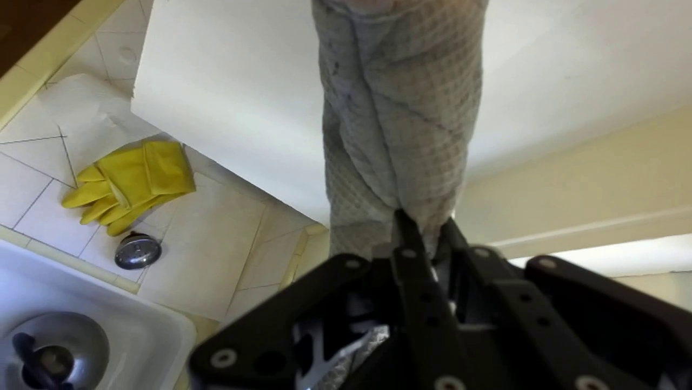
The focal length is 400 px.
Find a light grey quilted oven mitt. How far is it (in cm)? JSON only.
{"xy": [400, 53], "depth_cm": 12.3}
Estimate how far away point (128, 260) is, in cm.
75.1
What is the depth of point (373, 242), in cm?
16.7
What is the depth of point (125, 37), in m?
0.86
